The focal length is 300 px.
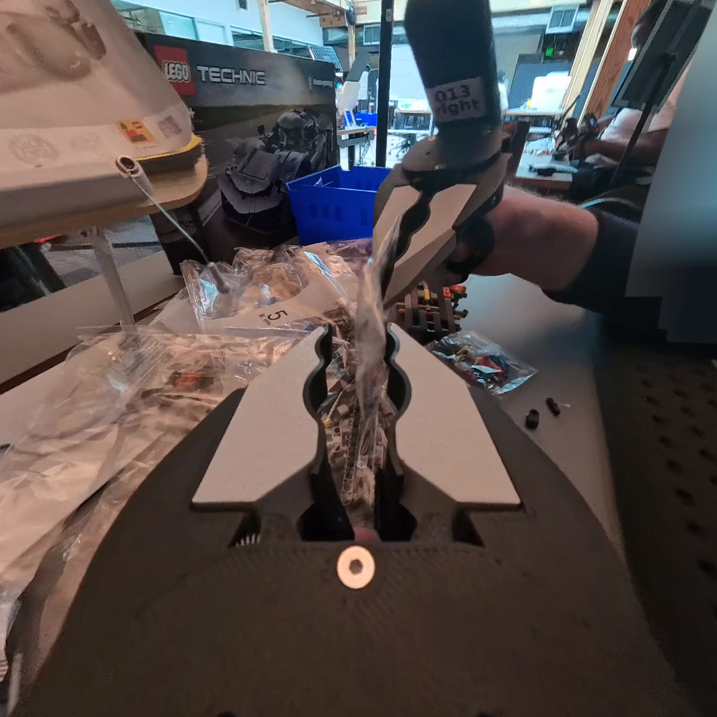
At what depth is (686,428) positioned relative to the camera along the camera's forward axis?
0.225 meters

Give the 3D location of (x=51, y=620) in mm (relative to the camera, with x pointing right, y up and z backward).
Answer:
(-160, -136, -156)

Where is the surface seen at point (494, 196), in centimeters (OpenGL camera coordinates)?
(8.7, 10.3, -19.2)

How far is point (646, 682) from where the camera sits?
0.041 metres

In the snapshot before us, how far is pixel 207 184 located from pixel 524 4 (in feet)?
22.402

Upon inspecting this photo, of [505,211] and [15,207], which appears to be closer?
[15,207]

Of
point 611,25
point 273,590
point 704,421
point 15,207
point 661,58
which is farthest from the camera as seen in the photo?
point 611,25

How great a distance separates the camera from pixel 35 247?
4.641ft

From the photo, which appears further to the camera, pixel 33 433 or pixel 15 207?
pixel 33 433

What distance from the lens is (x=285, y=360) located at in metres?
0.107

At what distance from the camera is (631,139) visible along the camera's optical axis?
4.120 ft

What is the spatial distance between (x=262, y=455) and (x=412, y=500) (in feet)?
0.122

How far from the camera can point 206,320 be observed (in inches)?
11.96

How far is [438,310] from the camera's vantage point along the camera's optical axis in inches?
13.69

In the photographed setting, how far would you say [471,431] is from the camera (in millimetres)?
79

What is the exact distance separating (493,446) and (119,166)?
0.252m

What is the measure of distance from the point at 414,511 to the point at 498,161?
0.228m

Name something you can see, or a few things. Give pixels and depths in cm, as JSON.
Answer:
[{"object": "partly built black assembly", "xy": [427, 314], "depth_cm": 34.0}, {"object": "stand", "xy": [112, 280], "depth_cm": 24.4}]
